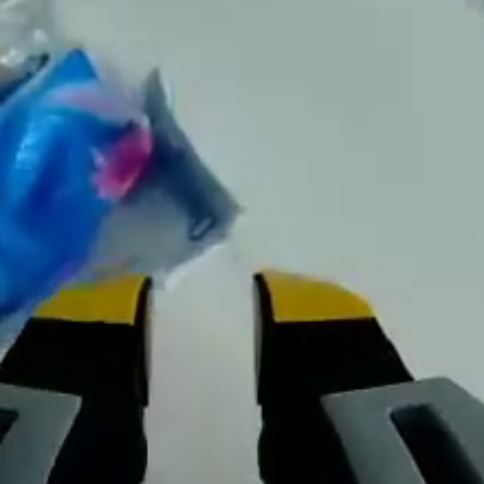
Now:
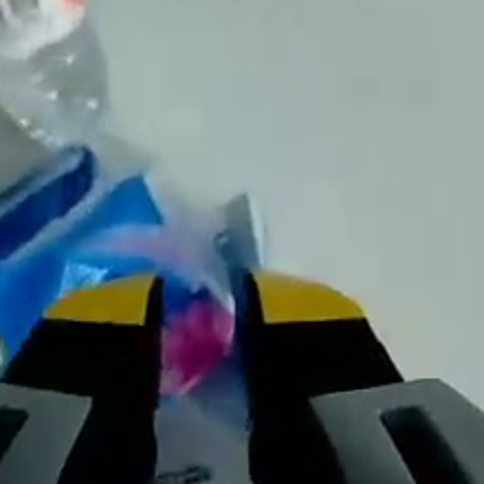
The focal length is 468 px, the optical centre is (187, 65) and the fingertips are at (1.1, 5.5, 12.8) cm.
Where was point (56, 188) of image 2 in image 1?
[20, 81]
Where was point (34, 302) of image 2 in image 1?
[8, 147]
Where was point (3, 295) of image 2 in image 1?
out of view
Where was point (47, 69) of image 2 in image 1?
out of view
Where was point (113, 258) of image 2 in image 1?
[64, 109]
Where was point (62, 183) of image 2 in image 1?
[25, 78]
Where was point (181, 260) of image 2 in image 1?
[114, 106]
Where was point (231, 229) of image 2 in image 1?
[149, 92]
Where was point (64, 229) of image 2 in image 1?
[29, 90]
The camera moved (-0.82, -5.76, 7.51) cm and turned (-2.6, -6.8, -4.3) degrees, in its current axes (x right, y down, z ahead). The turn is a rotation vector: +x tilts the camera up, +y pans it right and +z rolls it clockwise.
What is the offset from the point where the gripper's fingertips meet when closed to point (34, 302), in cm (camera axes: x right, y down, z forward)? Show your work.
Match in image 1: (8, 147)
Lens distortion: too large to triangulate
Estimated depth ≈ 13.8 cm
Right of the camera ≈ -5.2 cm
Down from the camera ≈ 8.0 cm
Offset = (right, down, depth) − fingertips = (-5.2, 8.0, 13.8) − (1.1, 5.5, 12.8) = (-6.3, 2.5, 1.0) cm
If I closed now, would that point be between the fingertips? no
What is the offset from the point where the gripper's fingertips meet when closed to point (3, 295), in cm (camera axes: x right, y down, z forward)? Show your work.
Match in image 1: out of view, so can't triangulate
Estimated depth ≈ 13.6 cm
Right of the camera ≈ -6.3 cm
Down from the camera ≈ 7.8 cm
Offset = (right, down, depth) − fingertips = (-6.3, 7.8, 13.6) − (1.1, 5.5, 12.8) = (-7.4, 2.3, 0.8) cm
If I closed now, would that point be between the fingertips? no
